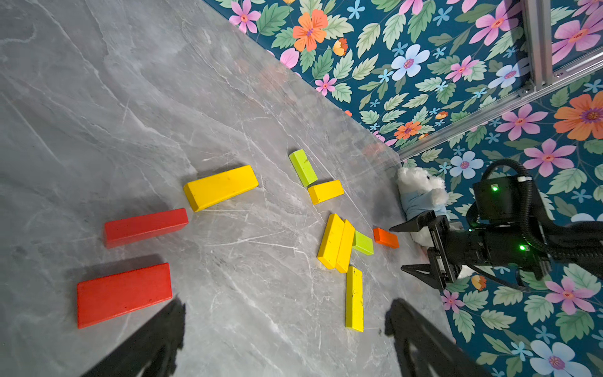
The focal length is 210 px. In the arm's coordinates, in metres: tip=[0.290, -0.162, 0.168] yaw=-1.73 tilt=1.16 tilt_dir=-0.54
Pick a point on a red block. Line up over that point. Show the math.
Red block: at (133, 229)
Going straight down, the gripper lands at: (181, 318)
Offset right in the image ≈ -0.061 m
Offset up in the image ≈ 0.059 m
Image right, in the arm's axes = (cos(yaw), sin(yaw)) = (cos(-1.73), sin(-1.73)) = (-0.159, -0.987)
Image up, in the arm's axes = (-sin(yaw), cos(yaw)) = (0.987, -0.159)
Move = offset right × image right + offset up × image up = -0.061 × (-0.159, -0.987) + 0.059 × (0.987, -0.159) = (0.068, 0.051) m
Target = tip + move = (0.290, -0.162) + (0.068, 0.051) = (0.358, -0.111) m
Length of the move = √(0.068² + 0.051²) = 0.085 m
Already lined up (within 0.02 m)? 0.085 ≥ 0.02, so no
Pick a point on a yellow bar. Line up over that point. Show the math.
Yellow bar: at (344, 254)
Going straight down, the gripper lands at: (181, 318)
Offset right in the image ≈ 0.242 m
Offset up in the image ≈ 0.095 m
Image right, in the arm's axes = (cos(yaw), sin(yaw)) = (cos(-1.73), sin(-1.73)) = (-0.159, -0.987)
Image up, in the arm's axes = (-sin(yaw), cos(yaw)) = (0.987, -0.159)
Move = offset right × image right + offset up × image up = 0.242 × (-0.159, -0.987) + 0.095 × (0.987, -0.159) = (0.055, -0.254) m
Target = tip + move = (0.290, -0.162) + (0.055, -0.254) = (0.345, -0.416) m
Length of the move = √(0.055² + (-0.254)²) = 0.260 m
Already lined up (within 0.02 m)? 0.260 ≥ 0.02, so no
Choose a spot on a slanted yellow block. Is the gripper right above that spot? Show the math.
Slanted yellow block: at (331, 238)
Going straight down, the gripper lands at: (181, 318)
Offset right in the image ≈ 0.208 m
Offset up in the image ≈ 0.113 m
Image right, in the arm's axes = (cos(yaw), sin(yaw)) = (cos(-1.73), sin(-1.73)) = (-0.159, -0.987)
Image up, in the arm's axes = (-sin(yaw), cos(yaw)) = (0.987, -0.159)
Move = offset right × image right + offset up × image up = 0.208 × (-0.159, -0.987) + 0.113 × (0.987, -0.159) = (0.078, -0.223) m
Target = tip + move = (0.290, -0.162) + (0.078, -0.223) = (0.368, -0.385) m
Length of the move = √(0.078² + (-0.223)²) = 0.236 m
Lined up (within 0.02 m)? 0.236 ≥ 0.02, so no
